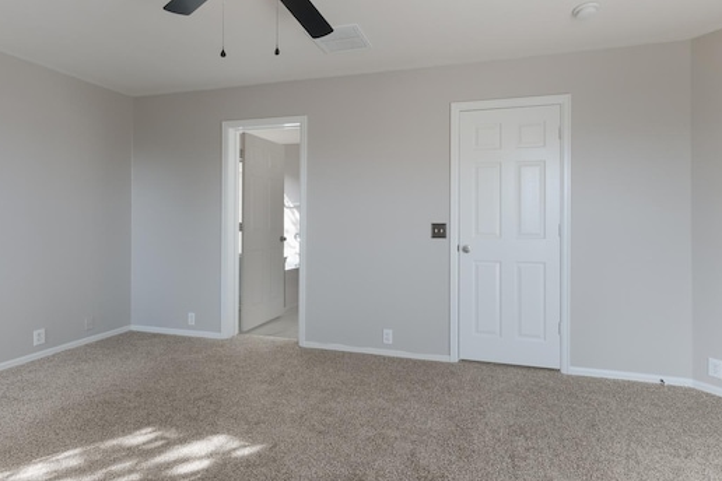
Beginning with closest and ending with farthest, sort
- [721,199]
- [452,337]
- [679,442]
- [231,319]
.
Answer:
1. [679,442]
2. [721,199]
3. [452,337]
4. [231,319]

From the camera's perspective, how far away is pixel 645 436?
6.92ft

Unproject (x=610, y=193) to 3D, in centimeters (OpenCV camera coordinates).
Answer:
(183, -34, 280)

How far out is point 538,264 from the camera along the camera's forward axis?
3018 millimetres

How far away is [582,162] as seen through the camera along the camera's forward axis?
9.34ft

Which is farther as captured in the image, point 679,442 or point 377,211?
point 377,211

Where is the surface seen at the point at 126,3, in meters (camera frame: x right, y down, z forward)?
(-1.38, -1.41, 2.37)

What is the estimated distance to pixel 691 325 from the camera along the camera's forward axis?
268 centimetres

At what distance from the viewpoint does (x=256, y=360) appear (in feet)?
11.1

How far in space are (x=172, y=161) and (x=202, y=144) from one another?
1.22 feet

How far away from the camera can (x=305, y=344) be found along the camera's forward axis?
12.1 feet

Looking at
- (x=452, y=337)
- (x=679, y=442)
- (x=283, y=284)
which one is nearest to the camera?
(x=679, y=442)

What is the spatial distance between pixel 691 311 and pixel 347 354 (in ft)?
8.48

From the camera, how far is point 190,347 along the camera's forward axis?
12.3 ft

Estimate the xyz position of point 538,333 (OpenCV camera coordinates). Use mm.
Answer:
(1374, 716, 3053)

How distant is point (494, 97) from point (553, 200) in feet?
3.06

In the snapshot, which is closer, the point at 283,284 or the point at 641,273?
the point at 641,273

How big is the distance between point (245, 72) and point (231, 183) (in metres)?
1.05

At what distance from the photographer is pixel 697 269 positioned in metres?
2.62

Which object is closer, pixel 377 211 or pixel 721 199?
pixel 721 199

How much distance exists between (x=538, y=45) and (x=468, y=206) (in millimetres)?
1280

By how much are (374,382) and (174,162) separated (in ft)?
9.48

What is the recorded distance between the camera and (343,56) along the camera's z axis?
3.06 meters
